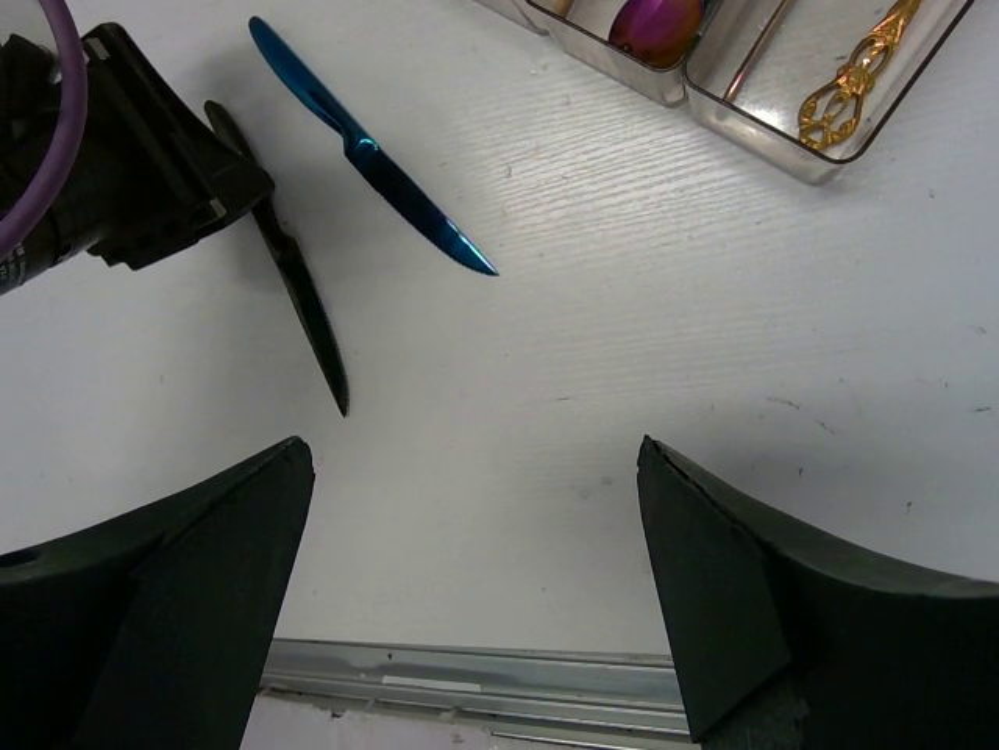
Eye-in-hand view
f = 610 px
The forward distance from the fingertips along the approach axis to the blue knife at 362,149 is 25.1 cm.
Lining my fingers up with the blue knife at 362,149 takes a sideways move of 7.6 cm to the left.
